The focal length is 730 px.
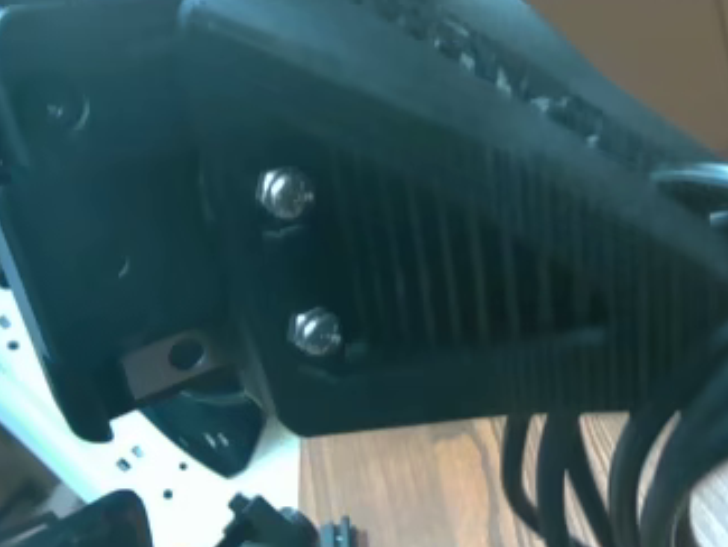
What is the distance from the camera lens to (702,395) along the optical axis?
68 millimetres

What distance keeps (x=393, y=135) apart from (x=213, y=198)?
35 millimetres

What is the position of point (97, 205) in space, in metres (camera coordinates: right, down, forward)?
(-0.037, -0.010, 0.112)

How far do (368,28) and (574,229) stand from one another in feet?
0.126

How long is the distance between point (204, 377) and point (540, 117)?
0.076m

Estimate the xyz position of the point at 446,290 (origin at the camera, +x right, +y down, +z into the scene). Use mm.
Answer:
(10, 2, 85)

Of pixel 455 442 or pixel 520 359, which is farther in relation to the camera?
pixel 455 442

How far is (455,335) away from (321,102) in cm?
3.1

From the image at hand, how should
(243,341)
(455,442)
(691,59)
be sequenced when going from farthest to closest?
(691,59) > (455,442) > (243,341)

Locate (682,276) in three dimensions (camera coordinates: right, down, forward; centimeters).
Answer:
(3.0, 0.0, 6.5)

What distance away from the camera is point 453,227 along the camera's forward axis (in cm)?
8.1

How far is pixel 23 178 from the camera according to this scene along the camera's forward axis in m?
0.107

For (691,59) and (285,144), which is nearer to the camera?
(285,144)

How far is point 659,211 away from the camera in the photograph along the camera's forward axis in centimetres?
6.6

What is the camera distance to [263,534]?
1.470 ft

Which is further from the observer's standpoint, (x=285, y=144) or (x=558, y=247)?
(x=285, y=144)

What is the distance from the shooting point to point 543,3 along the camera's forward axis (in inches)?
34.06

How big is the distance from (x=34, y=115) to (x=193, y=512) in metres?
0.376

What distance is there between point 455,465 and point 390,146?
2.007ft

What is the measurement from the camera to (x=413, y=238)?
3.36 inches

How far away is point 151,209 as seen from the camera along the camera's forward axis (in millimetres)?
113

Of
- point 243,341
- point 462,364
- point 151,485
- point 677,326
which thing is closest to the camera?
point 677,326

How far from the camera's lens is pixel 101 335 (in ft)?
0.398
